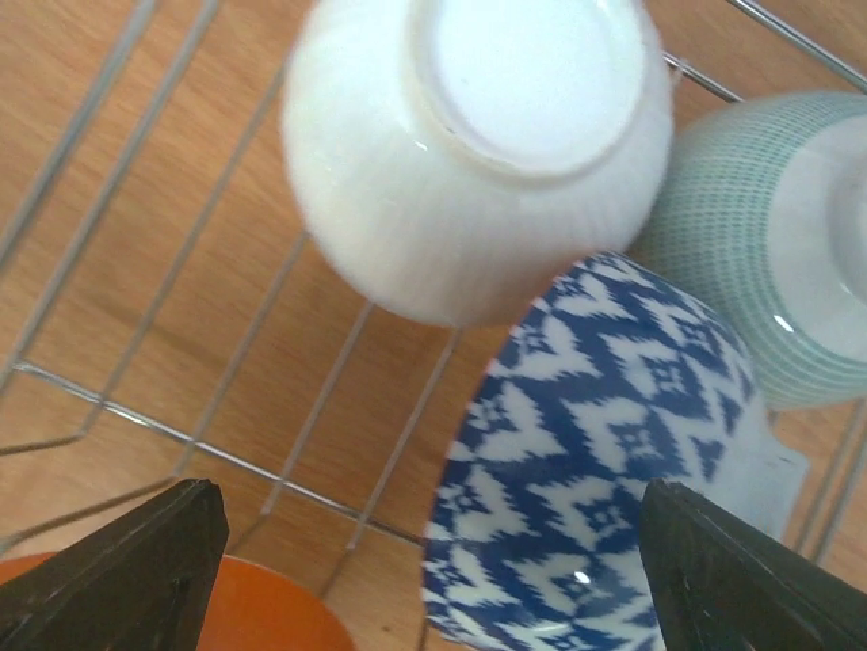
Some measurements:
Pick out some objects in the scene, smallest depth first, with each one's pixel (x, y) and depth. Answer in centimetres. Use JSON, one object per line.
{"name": "blue patterned bowl", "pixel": [615, 380], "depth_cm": 10.3}
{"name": "orange bowl", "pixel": [251, 606], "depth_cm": 10.5}
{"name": "white bowl", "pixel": [449, 159], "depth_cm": 12.0}
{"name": "light green cup", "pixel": [759, 214], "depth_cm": 15.0}
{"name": "metal wire dish rack", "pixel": [164, 320], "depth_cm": 18.8}

